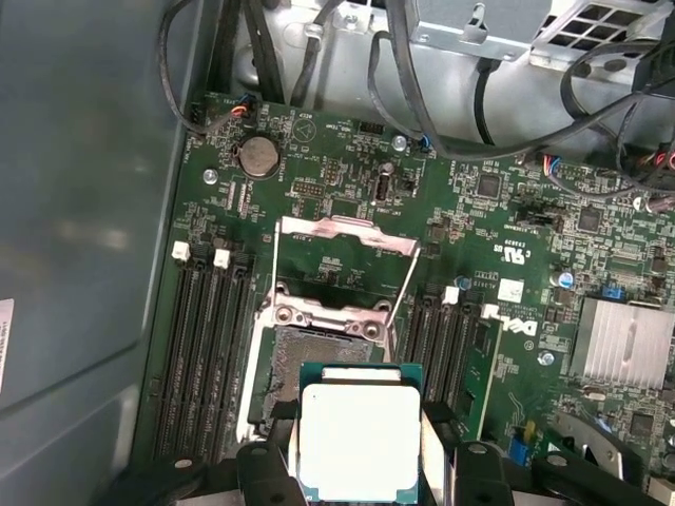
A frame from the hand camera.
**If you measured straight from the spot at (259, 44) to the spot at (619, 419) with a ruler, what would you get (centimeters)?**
Looks like 29.0 cm.

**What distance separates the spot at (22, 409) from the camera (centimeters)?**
That's 13.3 cm.

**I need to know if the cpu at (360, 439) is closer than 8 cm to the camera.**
No

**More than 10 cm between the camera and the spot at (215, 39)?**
Yes

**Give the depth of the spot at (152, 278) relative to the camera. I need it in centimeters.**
About 21.5 cm from the camera.

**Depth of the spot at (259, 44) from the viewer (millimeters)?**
It's roughly 228 mm from the lens.

